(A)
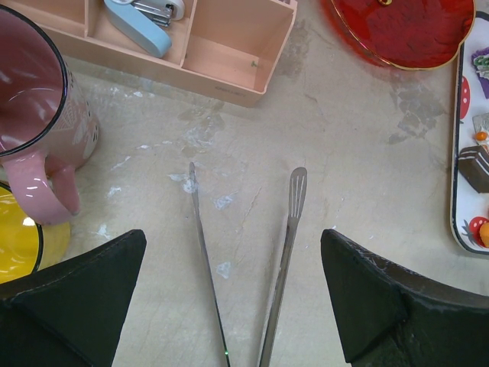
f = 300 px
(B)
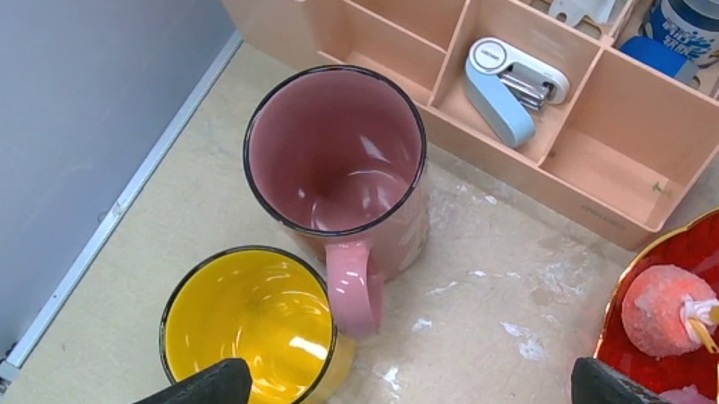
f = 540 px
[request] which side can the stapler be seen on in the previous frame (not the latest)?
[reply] left
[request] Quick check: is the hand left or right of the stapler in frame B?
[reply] left
